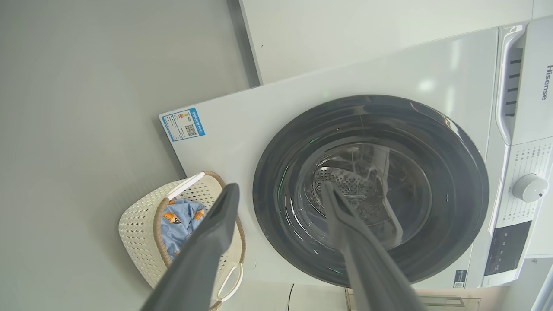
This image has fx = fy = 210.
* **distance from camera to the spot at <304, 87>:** 40.7 centimetres
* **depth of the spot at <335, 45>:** 86.7 centimetres
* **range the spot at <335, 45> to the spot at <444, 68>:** 63.2 centimetres
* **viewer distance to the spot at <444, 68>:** 33.6 centimetres
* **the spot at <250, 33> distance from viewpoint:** 94.1 centimetres
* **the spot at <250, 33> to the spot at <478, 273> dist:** 115.6 centimetres
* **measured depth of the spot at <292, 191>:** 51.1 centimetres
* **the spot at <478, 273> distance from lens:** 49.8 centimetres
